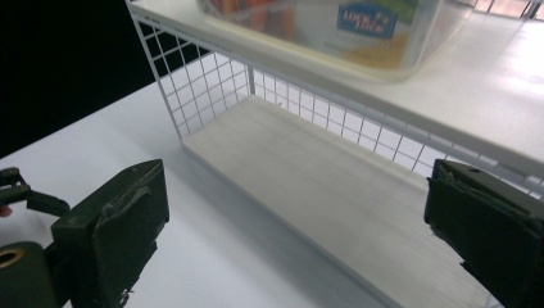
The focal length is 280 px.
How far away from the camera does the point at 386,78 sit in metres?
0.152

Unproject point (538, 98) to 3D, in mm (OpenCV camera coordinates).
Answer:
(132, -28, 138)

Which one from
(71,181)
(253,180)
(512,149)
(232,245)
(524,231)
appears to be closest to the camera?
(524,231)

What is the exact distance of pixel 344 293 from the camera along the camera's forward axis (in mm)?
266

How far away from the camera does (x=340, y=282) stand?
0.273 m

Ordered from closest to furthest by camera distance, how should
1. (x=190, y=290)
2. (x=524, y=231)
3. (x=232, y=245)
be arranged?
(x=524, y=231) < (x=190, y=290) < (x=232, y=245)

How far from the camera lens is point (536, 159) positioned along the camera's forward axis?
10.8 centimetres

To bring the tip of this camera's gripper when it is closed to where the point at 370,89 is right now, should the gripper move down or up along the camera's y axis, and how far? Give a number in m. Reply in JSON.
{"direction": "up", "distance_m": 0.041}

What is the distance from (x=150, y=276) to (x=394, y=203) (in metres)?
0.275

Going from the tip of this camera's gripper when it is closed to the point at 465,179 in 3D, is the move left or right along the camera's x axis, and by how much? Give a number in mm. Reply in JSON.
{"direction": "right", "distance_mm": 46}

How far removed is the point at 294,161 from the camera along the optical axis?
1.208 feet

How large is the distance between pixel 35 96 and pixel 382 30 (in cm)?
69.9

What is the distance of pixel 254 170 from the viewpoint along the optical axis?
36.2cm

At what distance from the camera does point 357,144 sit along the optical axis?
1.253 ft

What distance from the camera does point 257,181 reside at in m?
0.348

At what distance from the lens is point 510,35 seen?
18.6cm

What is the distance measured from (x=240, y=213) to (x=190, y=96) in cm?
27.2

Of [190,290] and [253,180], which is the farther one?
[253,180]

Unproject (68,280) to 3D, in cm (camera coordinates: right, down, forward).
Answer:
(-4.2, 2.6, 5.7)

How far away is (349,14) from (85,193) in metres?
0.389

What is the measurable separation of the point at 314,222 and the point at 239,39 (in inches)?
7.91

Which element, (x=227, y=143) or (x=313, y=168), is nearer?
(x=313, y=168)

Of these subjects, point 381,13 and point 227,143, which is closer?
point 381,13

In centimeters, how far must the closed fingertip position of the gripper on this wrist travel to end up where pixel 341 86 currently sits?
6.8

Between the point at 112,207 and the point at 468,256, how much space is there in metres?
0.093

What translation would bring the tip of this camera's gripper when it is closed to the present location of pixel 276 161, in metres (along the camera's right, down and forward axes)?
(-0.002, 0.003, 0.258)

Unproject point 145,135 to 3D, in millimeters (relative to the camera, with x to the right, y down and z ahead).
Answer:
(-201, -29, 445)
